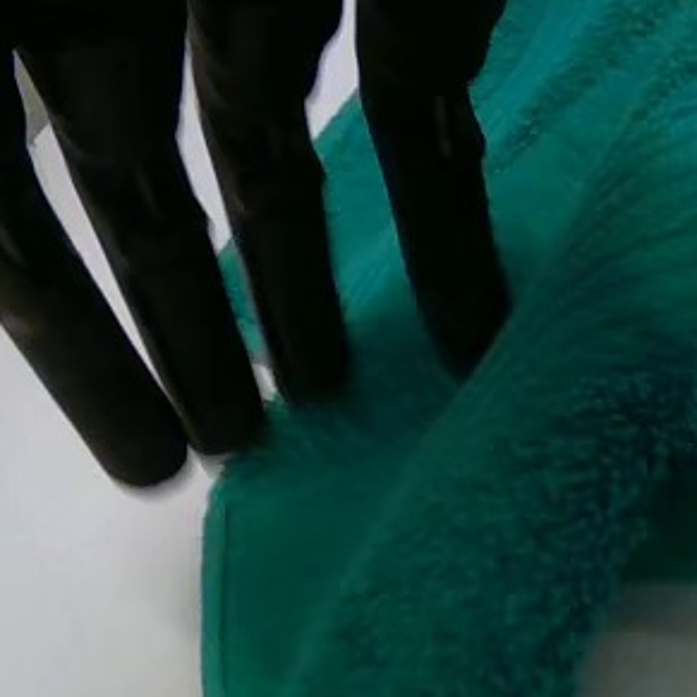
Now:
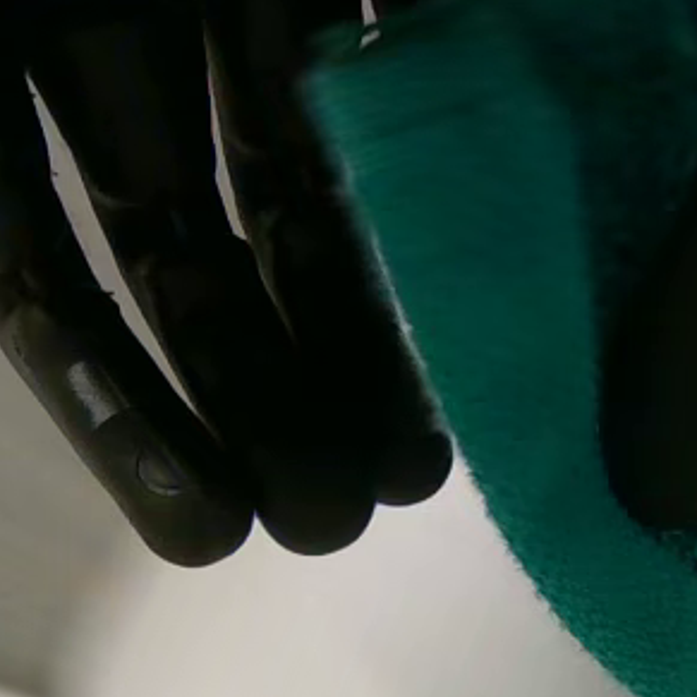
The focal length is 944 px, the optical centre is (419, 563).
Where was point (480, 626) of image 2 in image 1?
out of view
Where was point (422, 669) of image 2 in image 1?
out of view
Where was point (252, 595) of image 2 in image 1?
out of view
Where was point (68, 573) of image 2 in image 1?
out of view
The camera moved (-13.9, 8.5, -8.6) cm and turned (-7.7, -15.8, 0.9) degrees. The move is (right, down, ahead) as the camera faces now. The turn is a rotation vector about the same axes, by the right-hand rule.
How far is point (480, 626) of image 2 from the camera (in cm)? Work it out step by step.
Match in image 1: out of view, so can't triangulate
Estimated depth ≈ 37.6 cm
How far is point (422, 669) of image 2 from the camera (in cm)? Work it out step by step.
Match in image 1: out of view, so can't triangulate
Estimated depth ≈ 38.9 cm
